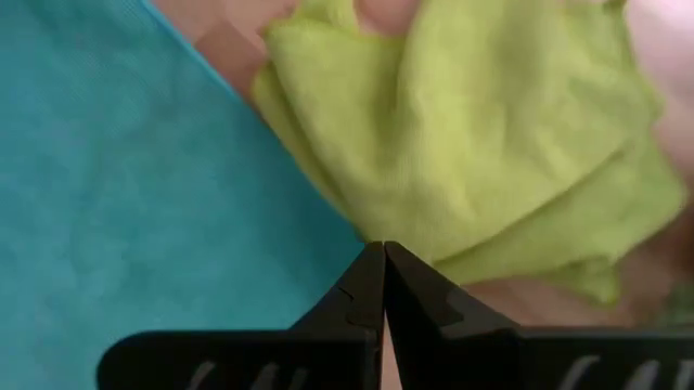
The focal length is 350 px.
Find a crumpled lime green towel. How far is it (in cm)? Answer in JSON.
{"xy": [488, 141], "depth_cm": 17.5}
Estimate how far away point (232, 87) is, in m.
0.20
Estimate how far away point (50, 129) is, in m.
0.20
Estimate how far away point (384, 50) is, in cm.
19.6
